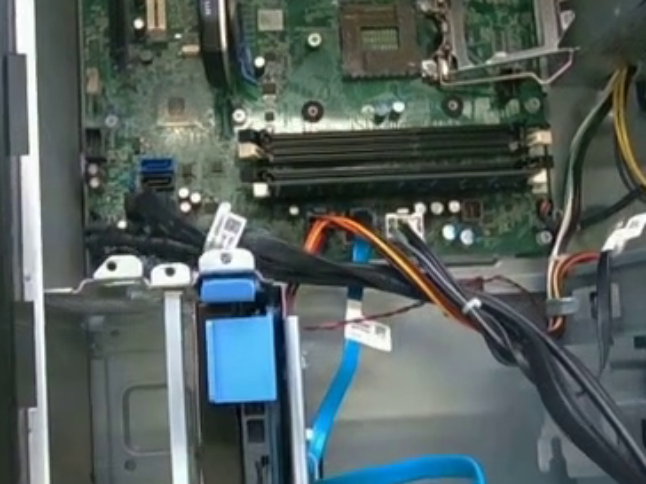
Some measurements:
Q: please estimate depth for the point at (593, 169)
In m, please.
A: Approximately 0.394 m.
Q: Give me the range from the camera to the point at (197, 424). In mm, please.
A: I'd say 220 mm.
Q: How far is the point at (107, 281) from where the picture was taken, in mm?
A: Roughly 219 mm from the viewpoint.
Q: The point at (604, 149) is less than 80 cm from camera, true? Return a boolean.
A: true
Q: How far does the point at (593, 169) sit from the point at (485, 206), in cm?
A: Estimated: 6.7 cm.
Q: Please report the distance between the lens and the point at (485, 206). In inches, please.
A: Looks like 14.9 in.
